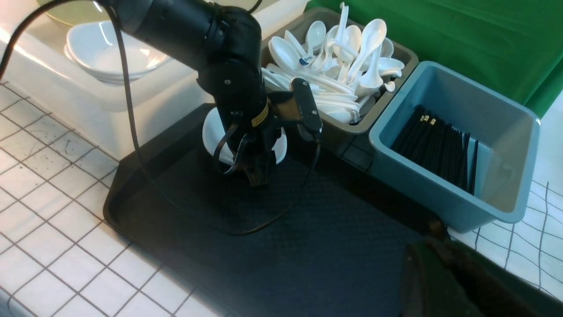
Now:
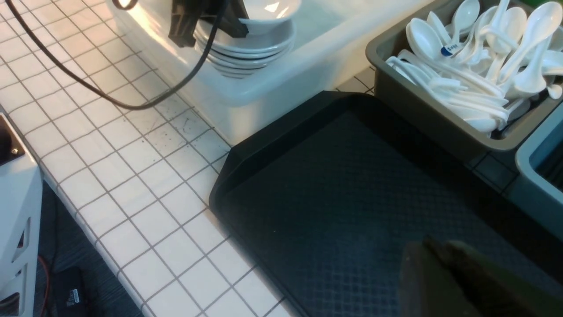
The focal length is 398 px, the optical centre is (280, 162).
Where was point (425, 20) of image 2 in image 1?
[283, 37]
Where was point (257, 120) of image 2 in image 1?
[143, 134]
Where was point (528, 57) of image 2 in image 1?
[367, 63]
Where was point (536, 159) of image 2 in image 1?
[388, 141]
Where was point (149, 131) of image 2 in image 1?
[27, 157]
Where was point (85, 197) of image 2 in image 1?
out of view
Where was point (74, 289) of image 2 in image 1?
out of view
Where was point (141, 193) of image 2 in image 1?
[26, 217]
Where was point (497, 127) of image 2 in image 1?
[353, 119]
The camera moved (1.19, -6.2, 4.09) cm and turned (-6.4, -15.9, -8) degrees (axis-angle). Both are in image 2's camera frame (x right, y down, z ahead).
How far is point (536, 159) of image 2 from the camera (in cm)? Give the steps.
In image 1: (388, 141)
Lens distortion: small
Without the rotation = (388, 141) rotated by (6.4, 15.9, 8) degrees = (527, 116)
Disparity in y = 116 - 159 = -43 px
Pixels from centre = 116 - 162 = -46 px
Depth = (focal length × move down - pixels from centre × move ahead) / disparity = (398 × (-6.2) - (-46) × 4.09) / (-43) = (-2467.6 - (-188.14)) / (-43) = -2279.46 / (-43) = 53.0 cm
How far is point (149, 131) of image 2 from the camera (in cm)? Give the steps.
In image 1: (27, 157)
Lens distortion: small
Without the rotation = (27, 157) rotated by (6.4, 15.9, 8) degrees = (165, 91)
Disparity in y = 91 - 131 = -40 px
Pixels from centre = 91 - 162 = -71 px
Depth = (focal length × move down - pixels from centre × move ahead) / disparity = (398 × (-6.2) - (-71) × 4.09) / (-40) = (-2467.6 - (-290.39)) / (-40) = -2177.21 / (-40) = 54.4 cm
